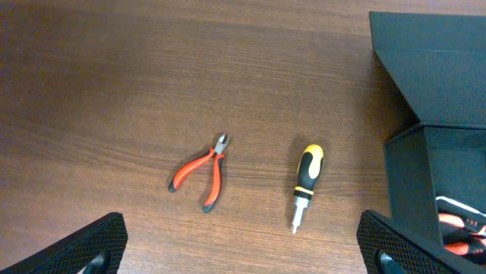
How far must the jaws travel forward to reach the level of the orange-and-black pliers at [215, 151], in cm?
Still 23.6 cm.
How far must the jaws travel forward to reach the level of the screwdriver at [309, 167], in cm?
Still 20.3 cm.
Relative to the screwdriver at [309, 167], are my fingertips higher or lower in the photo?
In the photo, the fingertips appear lower than the screwdriver at [309, 167].
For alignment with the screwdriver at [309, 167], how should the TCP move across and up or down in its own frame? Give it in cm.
To line the gripper up with the screwdriver at [309, 167] in its own frame, it should move 8.7 cm to the right and 10.6 cm down.
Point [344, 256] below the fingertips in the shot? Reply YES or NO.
YES.
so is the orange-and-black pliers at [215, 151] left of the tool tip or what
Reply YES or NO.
YES
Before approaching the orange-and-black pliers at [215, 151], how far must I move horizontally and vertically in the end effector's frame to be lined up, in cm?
You'd move 3.9 cm to the left and 10.1 cm down.
